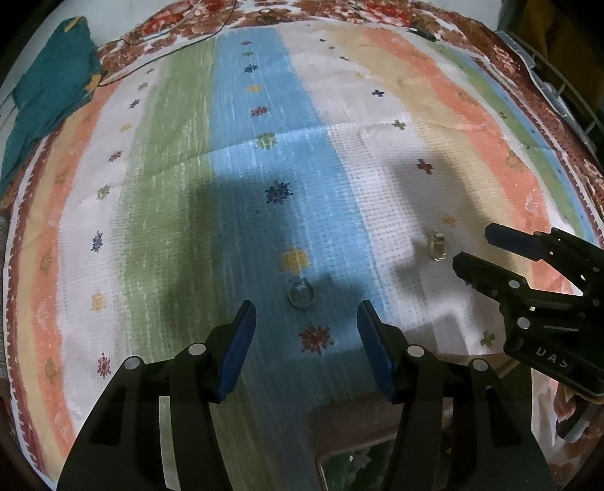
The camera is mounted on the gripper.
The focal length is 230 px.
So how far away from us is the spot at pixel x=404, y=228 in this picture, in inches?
6.8 inches.
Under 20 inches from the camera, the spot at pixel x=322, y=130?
Yes.
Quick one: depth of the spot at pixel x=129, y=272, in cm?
15.1 centimetres.
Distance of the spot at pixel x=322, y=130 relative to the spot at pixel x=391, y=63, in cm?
23.9 centimetres.
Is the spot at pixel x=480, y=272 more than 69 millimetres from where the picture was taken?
Yes.
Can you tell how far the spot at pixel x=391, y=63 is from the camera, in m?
0.273 metres.
